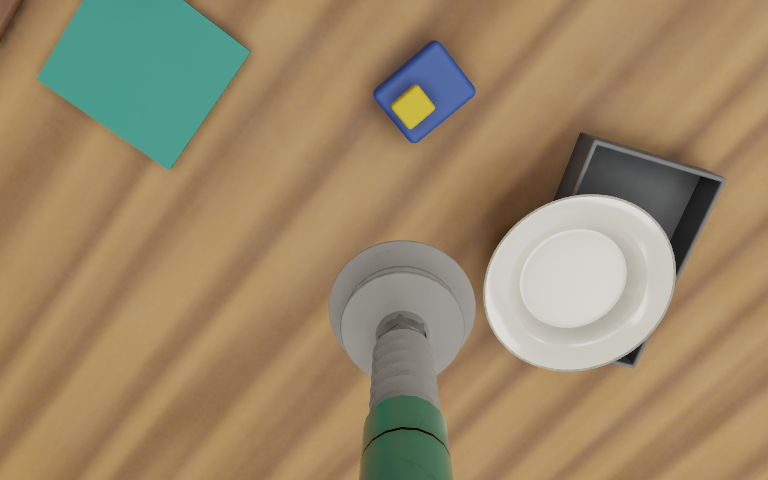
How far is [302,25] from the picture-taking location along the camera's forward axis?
0.366m

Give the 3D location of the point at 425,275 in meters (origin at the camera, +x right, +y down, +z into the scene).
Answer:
(0.011, 0.010, 0.171)

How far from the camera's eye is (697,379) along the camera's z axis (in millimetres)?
462

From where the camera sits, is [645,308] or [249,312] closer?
[645,308]

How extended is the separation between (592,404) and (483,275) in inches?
5.47

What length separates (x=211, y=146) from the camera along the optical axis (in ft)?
1.275

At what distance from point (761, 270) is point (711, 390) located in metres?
0.099

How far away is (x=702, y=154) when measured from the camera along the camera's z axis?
40.3cm

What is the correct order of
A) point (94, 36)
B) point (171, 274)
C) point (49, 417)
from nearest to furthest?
point (94, 36), point (171, 274), point (49, 417)

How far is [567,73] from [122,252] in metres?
0.308

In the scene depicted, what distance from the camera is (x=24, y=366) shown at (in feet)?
1.432

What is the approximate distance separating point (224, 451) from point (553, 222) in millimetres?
296

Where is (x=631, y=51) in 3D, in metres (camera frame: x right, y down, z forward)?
(0.151, -0.115, 0.379)

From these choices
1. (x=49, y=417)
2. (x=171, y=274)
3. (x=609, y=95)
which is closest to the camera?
(x=609, y=95)

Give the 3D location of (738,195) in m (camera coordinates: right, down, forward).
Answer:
(0.237, -0.030, 0.413)

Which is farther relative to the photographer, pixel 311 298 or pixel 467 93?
pixel 311 298

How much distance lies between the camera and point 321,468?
0.477 m

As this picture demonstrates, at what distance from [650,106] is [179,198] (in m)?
0.306

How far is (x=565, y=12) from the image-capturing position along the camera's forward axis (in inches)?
14.55

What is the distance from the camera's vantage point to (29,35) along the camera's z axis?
36.2cm

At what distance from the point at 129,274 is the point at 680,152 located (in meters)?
0.372

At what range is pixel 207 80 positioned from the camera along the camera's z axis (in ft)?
1.211
